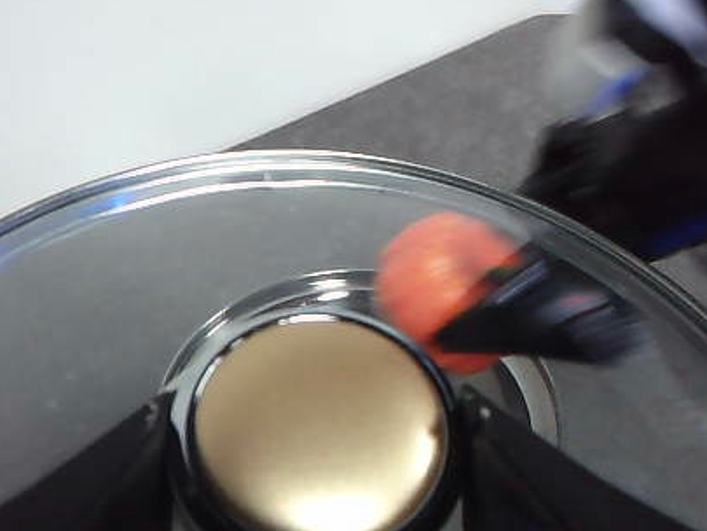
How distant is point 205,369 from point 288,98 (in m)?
0.86

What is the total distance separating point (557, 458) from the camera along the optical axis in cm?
10.5

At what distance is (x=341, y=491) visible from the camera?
10.6 cm

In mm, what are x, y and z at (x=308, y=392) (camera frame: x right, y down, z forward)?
(-7, 18, 115)

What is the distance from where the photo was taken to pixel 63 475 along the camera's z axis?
3.86 inches

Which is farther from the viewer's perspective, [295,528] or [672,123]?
[672,123]

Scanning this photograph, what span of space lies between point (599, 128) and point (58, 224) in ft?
0.74

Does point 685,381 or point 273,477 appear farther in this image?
point 685,381

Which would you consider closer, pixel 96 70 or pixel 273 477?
pixel 273 477

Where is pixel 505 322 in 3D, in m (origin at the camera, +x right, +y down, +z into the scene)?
(0.046, 0.017, 0.241)

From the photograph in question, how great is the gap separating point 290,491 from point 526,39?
3.609ft

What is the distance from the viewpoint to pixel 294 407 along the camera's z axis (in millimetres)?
113

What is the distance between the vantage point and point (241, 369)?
117 millimetres

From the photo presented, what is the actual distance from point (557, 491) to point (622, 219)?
0.25 metres

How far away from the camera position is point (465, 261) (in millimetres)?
244

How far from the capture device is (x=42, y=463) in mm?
192

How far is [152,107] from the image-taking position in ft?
2.75
